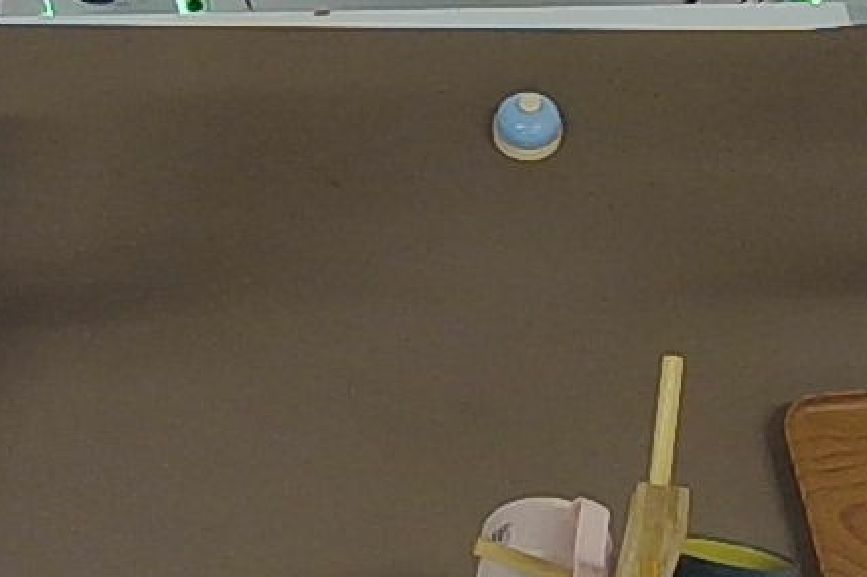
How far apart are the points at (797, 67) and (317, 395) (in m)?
0.577
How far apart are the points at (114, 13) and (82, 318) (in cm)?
38.0
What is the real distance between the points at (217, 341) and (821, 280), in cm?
51.5
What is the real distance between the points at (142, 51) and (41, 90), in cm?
10.2
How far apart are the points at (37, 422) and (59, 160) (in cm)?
27.0
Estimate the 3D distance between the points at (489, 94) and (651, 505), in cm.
67.4
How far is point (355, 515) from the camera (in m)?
0.942
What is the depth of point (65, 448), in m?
0.968
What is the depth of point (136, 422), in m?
0.985
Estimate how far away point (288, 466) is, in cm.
96.4
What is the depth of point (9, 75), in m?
1.198
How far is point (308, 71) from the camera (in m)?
1.209
